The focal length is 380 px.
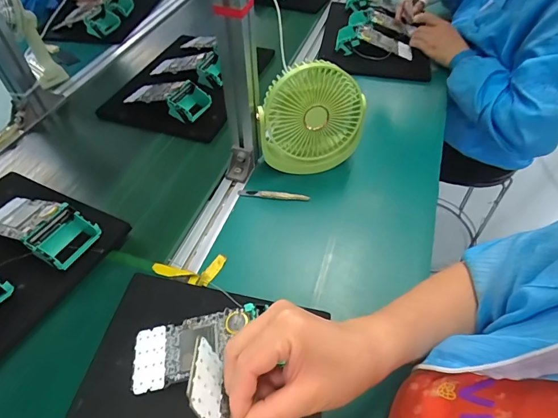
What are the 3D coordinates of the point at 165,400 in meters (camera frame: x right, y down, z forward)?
(-0.114, 0.192, 0.379)

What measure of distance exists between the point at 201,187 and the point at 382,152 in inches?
24.53

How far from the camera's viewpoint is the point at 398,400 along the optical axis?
1.055 feet

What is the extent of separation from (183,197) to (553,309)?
555 millimetres

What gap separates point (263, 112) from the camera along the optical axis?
55.8 centimetres

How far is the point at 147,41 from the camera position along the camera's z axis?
124.6cm

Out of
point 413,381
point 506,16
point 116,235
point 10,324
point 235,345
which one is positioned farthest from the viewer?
point 506,16

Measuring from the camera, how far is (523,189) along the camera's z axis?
1.11 m

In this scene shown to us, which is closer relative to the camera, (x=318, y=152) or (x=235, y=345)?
(x=235, y=345)

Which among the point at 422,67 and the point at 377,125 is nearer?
the point at 422,67

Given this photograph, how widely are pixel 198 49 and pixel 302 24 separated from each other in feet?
1.26

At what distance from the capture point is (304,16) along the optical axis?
1.06 metres

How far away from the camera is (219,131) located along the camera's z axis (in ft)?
2.34

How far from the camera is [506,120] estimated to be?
74.2 cm

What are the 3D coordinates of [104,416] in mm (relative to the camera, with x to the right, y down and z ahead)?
(-172, 205, 374)

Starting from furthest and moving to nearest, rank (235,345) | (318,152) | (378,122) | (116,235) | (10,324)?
(378,122) → (318,152) → (116,235) → (10,324) → (235,345)

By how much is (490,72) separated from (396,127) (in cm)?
27.5

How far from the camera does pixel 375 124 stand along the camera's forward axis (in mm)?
1013

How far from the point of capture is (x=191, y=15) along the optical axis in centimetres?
112.9

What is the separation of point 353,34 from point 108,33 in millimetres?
603

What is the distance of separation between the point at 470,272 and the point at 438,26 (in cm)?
65.1

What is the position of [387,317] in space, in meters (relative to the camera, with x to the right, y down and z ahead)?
(0.094, 0.094, 0.328)

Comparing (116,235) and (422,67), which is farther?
(422,67)
